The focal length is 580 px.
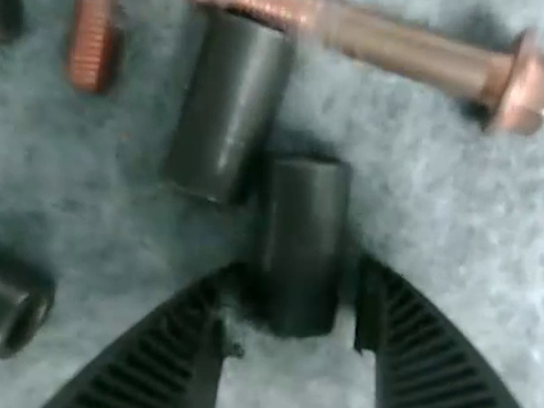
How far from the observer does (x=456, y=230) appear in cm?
11.6

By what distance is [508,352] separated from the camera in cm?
11.8

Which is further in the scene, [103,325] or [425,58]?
[103,325]

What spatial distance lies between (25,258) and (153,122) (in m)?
0.042

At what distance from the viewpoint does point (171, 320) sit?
106 mm

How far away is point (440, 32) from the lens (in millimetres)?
112

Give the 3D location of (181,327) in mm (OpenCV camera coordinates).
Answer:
(-16, 22, 105)

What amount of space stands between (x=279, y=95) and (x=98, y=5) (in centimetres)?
4.0

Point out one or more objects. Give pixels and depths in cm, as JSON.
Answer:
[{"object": "sleeve", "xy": [304, 226], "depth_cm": 10.8}]

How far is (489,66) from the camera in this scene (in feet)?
0.335

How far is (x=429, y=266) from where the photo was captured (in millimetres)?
118

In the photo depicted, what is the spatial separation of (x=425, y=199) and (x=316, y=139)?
25 mm

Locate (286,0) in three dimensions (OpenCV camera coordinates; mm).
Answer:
(3, -39, 110)

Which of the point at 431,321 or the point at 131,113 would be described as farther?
the point at 131,113

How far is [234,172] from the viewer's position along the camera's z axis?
0.111 meters

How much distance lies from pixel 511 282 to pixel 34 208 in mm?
102

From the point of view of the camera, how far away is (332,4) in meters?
0.112
